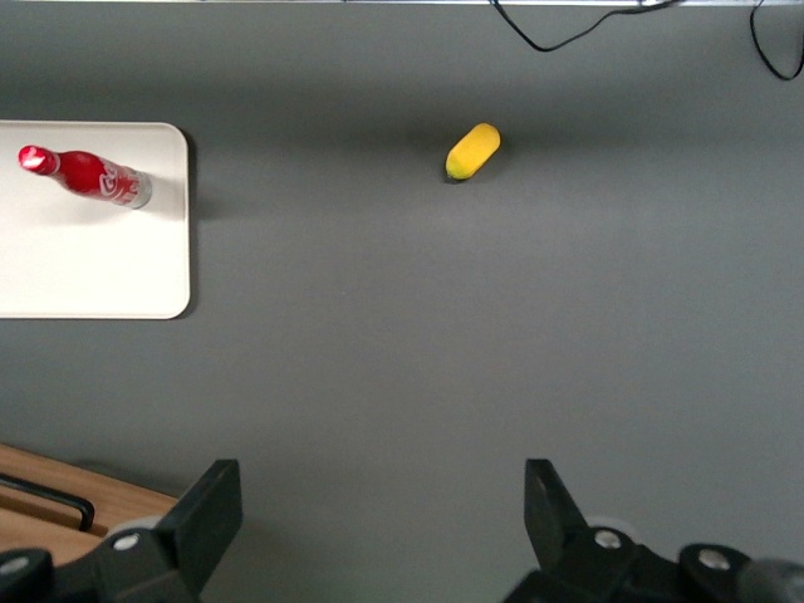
Prompt: Which vertical line of a 3x3 composition grid lies farther from the tray @ (x=79, y=258): right or left?
Response: Right

Prompt: Where, right or left, would the bottle @ (x=88, y=175) be in a left-right mirrored copy of the picture?
Response: Right

Prompt: If each half of the frame held a separate inventory, which half's inventory, right or left, would contain the tray @ (x=79, y=258)?
Response: Left

